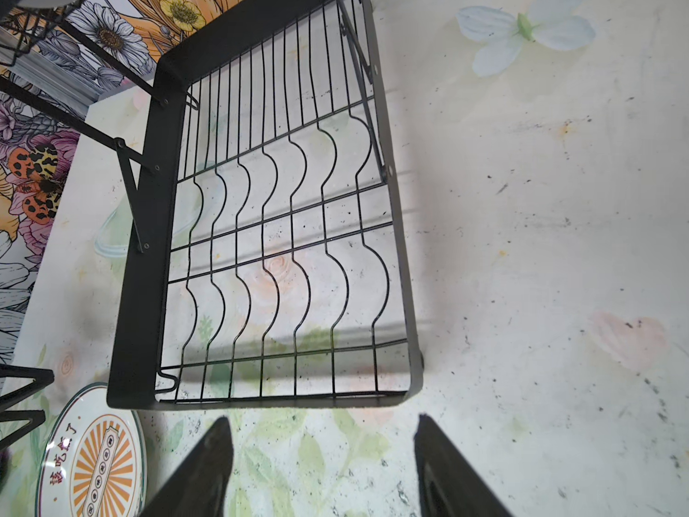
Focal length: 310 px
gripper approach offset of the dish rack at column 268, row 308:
19.7 cm.
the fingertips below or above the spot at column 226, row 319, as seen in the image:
Below.
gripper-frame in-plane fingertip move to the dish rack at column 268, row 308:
Left: 5.2 cm, then down: 9.7 cm.
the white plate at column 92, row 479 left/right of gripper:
Left.
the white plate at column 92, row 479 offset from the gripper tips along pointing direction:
16.4 cm.
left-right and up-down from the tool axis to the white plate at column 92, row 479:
Left: 27.8 cm, then down: 30.9 cm.
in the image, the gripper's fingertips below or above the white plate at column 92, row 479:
Above.
